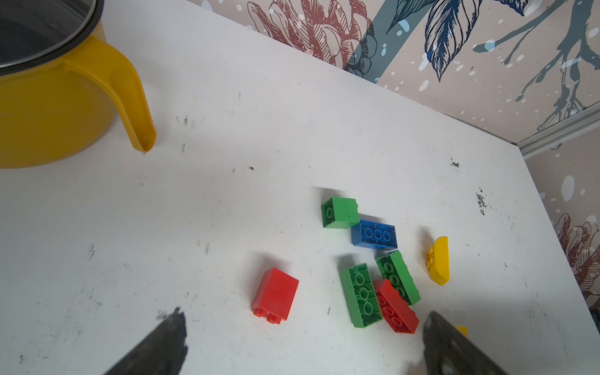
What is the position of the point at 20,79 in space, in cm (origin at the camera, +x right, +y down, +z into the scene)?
(-17.3, -6.3, 15.2)

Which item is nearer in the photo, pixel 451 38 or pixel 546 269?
pixel 451 38

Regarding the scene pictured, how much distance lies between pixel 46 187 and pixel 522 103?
0.920 metres

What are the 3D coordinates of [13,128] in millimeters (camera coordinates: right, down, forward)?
(-207, -40, 179)

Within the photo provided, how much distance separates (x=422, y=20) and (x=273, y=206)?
0.432 m

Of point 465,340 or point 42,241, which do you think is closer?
point 465,340

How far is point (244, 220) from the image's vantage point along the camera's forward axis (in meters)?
0.293

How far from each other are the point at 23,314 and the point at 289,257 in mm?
229

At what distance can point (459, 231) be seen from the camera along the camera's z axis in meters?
0.455

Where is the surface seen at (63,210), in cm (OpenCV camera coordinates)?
(-21.7, 1.9, 22.7)

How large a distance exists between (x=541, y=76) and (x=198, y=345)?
0.821 meters

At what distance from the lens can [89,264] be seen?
0.220 m

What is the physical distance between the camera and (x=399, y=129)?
499mm

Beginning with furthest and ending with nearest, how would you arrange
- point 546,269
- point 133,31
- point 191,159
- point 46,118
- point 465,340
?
point 546,269 → point 133,31 → point 191,159 → point 46,118 → point 465,340

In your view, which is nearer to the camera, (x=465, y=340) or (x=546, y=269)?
(x=465, y=340)

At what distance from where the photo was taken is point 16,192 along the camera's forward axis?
0.218 meters

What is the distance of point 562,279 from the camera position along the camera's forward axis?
1.786 ft

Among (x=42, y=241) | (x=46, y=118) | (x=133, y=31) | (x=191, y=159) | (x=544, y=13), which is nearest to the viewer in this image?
(x=46, y=118)

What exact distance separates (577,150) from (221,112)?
2.995 ft

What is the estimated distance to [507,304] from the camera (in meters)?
0.434

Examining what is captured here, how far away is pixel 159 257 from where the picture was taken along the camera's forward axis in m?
0.244

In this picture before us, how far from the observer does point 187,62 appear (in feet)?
1.134

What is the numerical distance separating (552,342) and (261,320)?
0.555 metres
